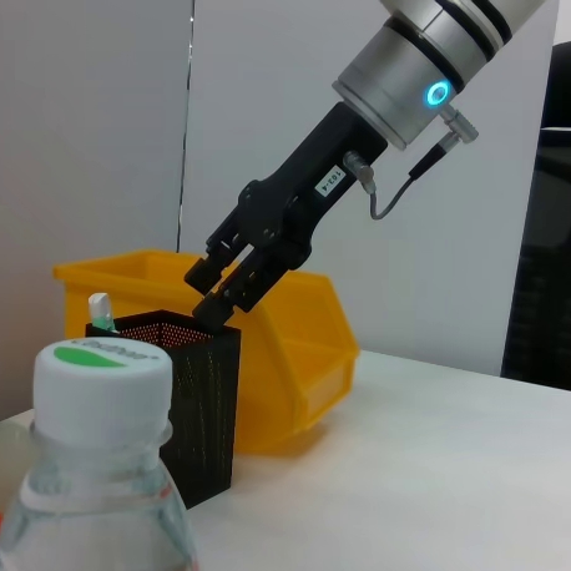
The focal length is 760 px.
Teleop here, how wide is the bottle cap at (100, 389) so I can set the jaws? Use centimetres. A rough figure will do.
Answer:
approximately 3 cm
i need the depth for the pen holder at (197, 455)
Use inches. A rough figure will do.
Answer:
approximately 19 in
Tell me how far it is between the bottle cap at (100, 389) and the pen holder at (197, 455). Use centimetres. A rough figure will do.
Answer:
approximately 32 cm
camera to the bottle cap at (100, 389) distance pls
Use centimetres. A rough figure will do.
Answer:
approximately 16 cm
